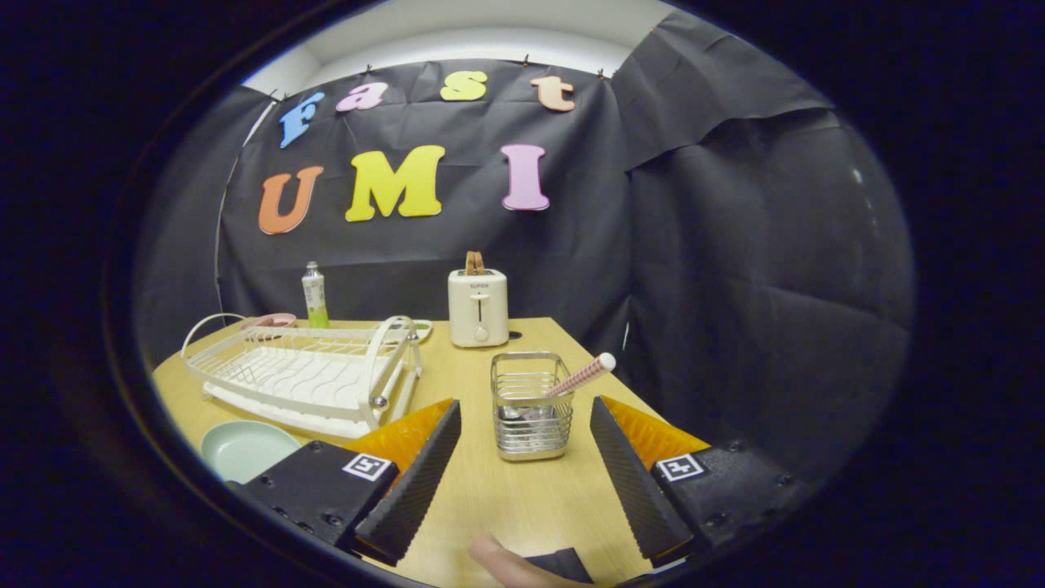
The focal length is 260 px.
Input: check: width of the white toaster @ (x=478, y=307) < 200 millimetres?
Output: yes
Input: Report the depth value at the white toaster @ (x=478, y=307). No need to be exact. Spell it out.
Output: five hundred twenty-four millimetres
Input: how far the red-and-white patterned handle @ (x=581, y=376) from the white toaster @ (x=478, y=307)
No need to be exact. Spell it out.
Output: three hundred sixty-eight millimetres
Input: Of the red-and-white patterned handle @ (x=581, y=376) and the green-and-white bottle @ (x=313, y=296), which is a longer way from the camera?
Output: the green-and-white bottle
